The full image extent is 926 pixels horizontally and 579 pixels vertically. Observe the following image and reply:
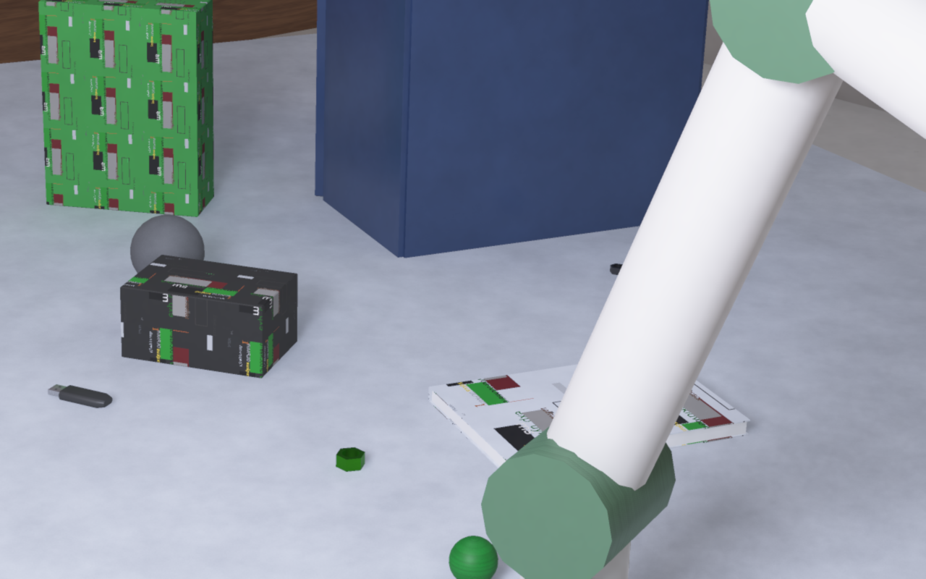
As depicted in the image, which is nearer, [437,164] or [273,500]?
[273,500]

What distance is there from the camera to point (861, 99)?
529.7cm

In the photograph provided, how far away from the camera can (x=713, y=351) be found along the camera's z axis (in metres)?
1.697

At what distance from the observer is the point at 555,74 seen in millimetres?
1890

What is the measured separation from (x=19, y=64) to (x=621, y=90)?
0.910 m

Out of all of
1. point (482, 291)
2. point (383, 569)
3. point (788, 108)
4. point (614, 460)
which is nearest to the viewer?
point (788, 108)

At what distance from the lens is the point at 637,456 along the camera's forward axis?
3.656 feet

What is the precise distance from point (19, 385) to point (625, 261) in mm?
664

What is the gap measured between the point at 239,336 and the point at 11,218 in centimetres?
44.9

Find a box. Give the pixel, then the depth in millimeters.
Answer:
[128,104], 1936 millimeters

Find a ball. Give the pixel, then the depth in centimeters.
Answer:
[473, 559], 128.7 centimeters

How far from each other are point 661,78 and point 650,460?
2.899 ft

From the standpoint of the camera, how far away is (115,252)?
6.126ft

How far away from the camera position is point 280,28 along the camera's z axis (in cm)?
577.4

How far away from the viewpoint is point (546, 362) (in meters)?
1.659

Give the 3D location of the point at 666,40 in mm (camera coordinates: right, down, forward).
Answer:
(200, -245, 1935)

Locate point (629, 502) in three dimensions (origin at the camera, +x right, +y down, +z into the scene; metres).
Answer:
(0.095, 0.122, 1.127)

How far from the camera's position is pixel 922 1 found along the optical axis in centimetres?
91.2

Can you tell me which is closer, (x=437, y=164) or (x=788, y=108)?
(x=788, y=108)
